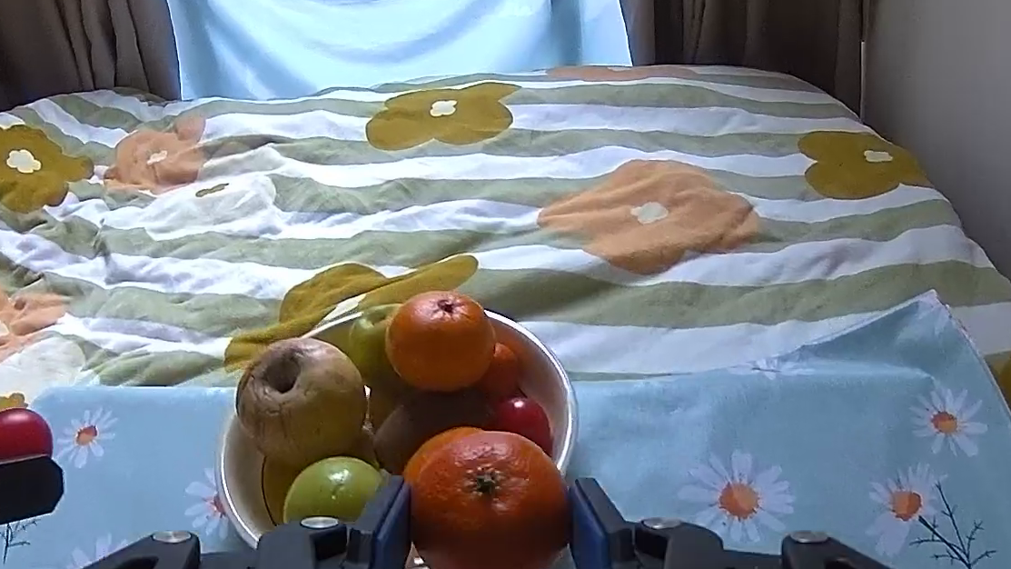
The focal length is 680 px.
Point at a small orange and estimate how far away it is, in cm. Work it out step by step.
Location: (439, 334)
Endpoints: (386, 341), (494, 341)
Apparent span = 494 - 386 = 108 px
Actual span ≈ 5.7 cm
Distance = focal length · actual span / apparent span = 680 · 5.7 / 108 = 35.9 cm
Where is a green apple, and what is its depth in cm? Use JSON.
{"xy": [368, 334], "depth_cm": 39.3}
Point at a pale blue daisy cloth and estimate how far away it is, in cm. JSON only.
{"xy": [877, 435], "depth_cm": 35.0}
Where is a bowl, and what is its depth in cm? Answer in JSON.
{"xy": [545, 378], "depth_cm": 38.3}
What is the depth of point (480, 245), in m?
0.86
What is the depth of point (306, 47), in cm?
155.0
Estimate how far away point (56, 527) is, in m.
0.36
